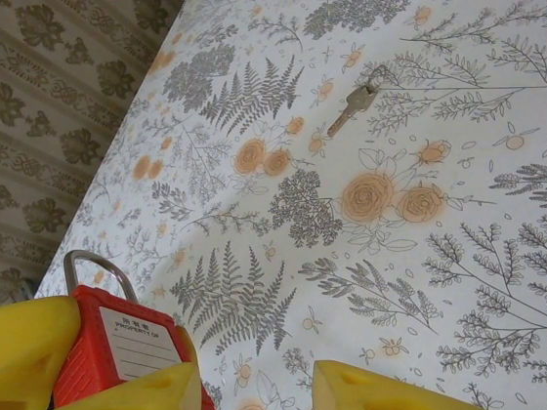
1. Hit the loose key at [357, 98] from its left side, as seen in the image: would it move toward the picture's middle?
No.
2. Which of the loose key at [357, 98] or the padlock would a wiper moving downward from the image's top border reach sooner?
The loose key.
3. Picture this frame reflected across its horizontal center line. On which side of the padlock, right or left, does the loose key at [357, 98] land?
Right.
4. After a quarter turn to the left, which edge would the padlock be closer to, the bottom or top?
Bottom.
